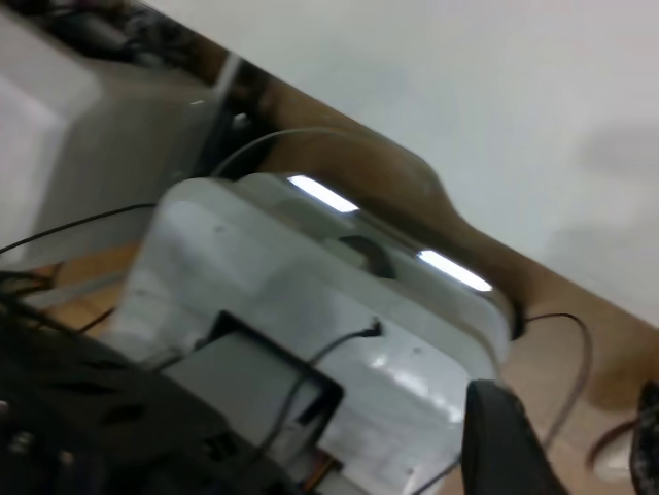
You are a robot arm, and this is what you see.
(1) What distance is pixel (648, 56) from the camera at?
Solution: 37.4 cm
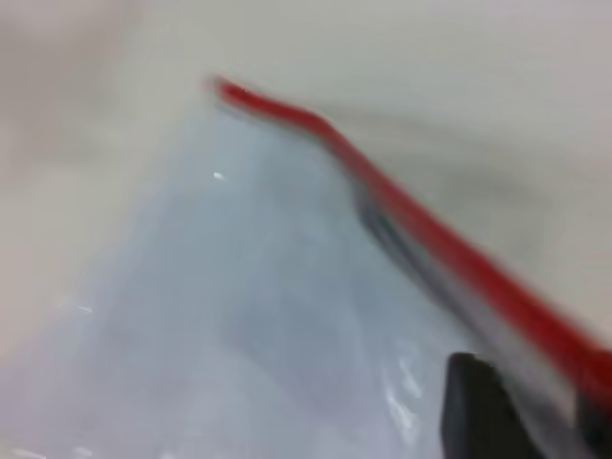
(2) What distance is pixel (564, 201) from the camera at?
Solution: 23.8 cm
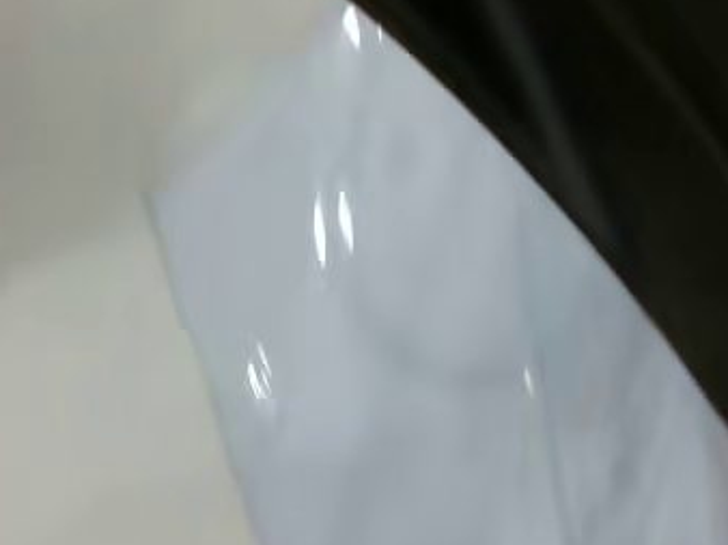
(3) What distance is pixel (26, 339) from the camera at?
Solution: 40.1 cm
